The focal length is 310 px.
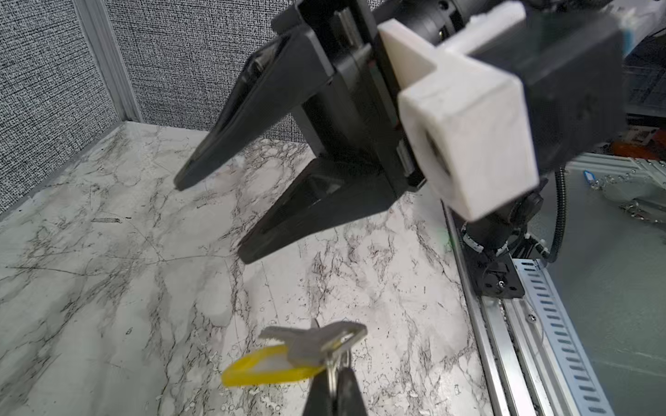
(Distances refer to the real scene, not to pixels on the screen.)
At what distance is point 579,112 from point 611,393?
0.45 metres

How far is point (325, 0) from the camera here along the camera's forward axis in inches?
4.97

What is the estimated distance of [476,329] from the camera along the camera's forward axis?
405 mm

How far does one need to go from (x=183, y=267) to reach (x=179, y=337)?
101 mm

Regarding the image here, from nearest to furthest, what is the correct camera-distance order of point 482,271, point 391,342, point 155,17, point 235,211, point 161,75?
point 391,342, point 482,271, point 235,211, point 155,17, point 161,75

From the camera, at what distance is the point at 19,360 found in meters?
0.34

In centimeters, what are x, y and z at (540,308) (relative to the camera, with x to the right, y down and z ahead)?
(28.9, 13.0, 43.2)

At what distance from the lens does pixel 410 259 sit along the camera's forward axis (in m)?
0.48

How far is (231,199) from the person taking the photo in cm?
54.7

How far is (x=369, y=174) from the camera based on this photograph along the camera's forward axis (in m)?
0.15

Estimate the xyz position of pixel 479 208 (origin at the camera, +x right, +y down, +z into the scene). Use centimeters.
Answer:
(4.0, 0.0, 8.5)

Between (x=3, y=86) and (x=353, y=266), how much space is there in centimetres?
62.9

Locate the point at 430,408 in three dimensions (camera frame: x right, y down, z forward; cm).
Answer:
(10.5, 20.1, 33.3)

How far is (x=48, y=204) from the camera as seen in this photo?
505mm

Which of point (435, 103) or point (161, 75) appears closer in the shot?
point (435, 103)

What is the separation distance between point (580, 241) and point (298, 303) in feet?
1.60

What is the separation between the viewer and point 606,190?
640 mm

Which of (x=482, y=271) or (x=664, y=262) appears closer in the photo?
(x=482, y=271)

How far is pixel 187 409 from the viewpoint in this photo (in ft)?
1.03

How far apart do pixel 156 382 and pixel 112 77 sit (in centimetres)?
66.4

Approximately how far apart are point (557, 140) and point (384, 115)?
7.8 centimetres

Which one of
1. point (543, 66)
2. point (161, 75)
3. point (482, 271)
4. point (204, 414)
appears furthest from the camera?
point (161, 75)

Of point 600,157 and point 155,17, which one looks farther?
point 600,157
